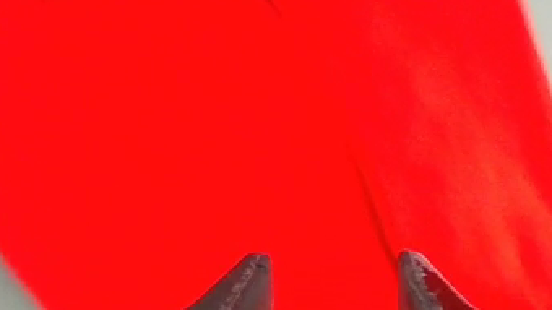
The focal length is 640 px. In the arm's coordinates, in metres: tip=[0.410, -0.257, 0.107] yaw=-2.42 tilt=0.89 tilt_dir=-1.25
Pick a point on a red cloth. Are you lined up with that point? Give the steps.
Red cloth: at (271, 52)
Going straight down, the gripper lands at: (238, 230)
Gap right in the image ~ 0.012 m
Gap up in the image ~ 0.061 m
Image right, in the arm's axes = (cos(yaw), sin(yaw)) = (cos(-2.42), sin(-2.42)) = (-0.751, -0.661)
Image up, in the arm's axes = (-sin(yaw), cos(yaw)) = (0.661, -0.751)
Move = gap right * image right + gap up * image up = 0.012 * (-0.751, -0.661) + 0.061 * (0.661, -0.751) = (0.031, -0.054) m
Target = tip + move = (0.410, -0.257) + (0.031, -0.054) = (0.441, -0.311) m
Distance to move = sqrt(0.031**2 + (-0.054)**2) = 0.062 m
Lined up (within 0.02 m)? 0.062 >= 0.02, so no
